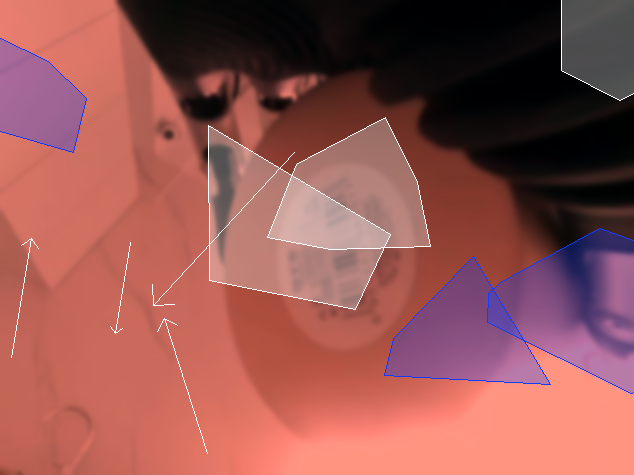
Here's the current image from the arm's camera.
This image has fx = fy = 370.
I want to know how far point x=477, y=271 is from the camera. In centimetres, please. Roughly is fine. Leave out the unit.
6
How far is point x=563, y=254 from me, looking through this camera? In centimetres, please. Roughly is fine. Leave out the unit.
7
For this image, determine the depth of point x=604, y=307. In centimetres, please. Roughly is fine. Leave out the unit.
7
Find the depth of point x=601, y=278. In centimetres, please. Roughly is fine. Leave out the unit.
6
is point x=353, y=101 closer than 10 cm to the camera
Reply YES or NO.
YES
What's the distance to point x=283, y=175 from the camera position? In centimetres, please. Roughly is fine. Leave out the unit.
9
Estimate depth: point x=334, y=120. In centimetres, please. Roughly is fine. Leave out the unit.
8
